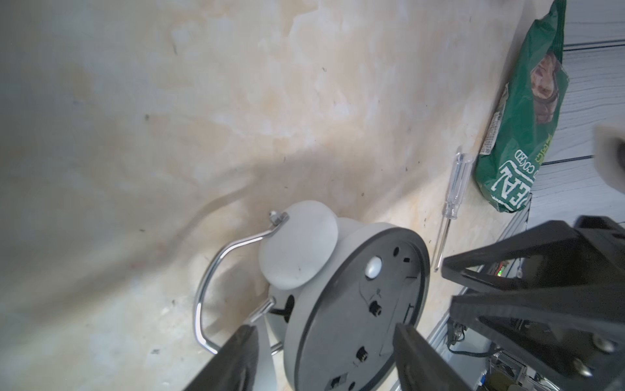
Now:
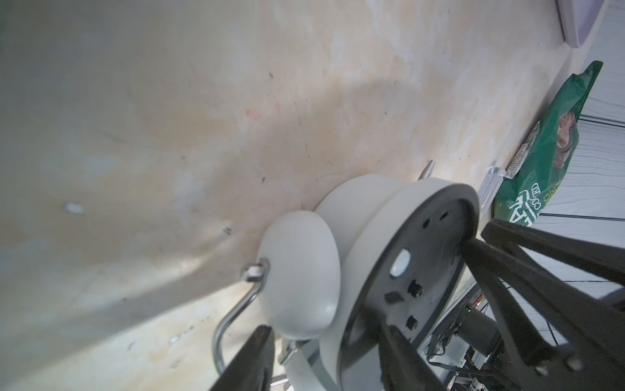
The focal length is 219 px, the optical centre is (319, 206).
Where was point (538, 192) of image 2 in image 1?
[524, 157]
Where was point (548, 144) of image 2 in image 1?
[524, 104]
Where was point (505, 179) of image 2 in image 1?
[480, 158]
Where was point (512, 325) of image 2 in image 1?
moved
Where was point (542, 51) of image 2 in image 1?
[479, 21]
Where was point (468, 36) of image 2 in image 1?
[360, 72]
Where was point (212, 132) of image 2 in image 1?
[101, 301]
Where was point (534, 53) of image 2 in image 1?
[469, 29]
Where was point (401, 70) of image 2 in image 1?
[286, 148]
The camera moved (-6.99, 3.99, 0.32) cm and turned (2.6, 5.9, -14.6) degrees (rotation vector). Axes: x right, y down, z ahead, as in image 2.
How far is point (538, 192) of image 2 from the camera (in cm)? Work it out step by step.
Match in image 1: (524, 157)
Lens distortion: small
Corrected for the turn = (524, 157) rotated by (-2.6, -5.9, 14.6) degrees = (489, 217)
Disparity in x = 489 - 538 = -49 px
Pixels from centre = 489 - 319 = 170 px
Depth = (focal length * move right - pixels from centre * move ahead) / disparity = (219 * (-6.99) - 170 * 0.32) / (-49) = (-1530.81 - 54.4) / (-49) = -1585.21 / (-49) = 32.4 cm
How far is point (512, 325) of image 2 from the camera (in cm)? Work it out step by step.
Match in image 1: it moved, so can't triangulate
Estimated depth ~ 11.4 cm
